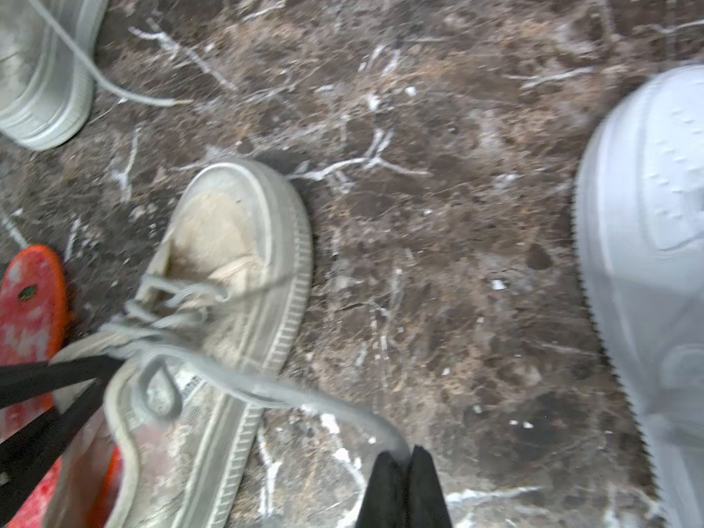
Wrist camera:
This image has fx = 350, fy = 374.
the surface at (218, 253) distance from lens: 24 cm
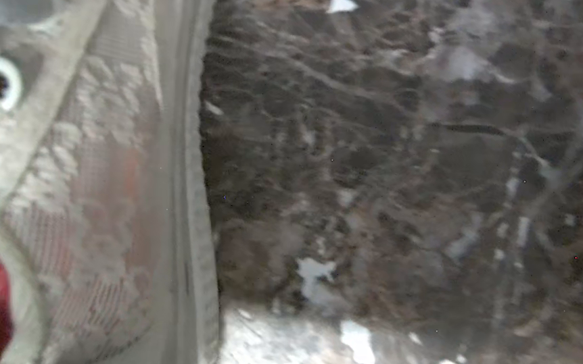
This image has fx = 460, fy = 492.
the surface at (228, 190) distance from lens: 15 cm
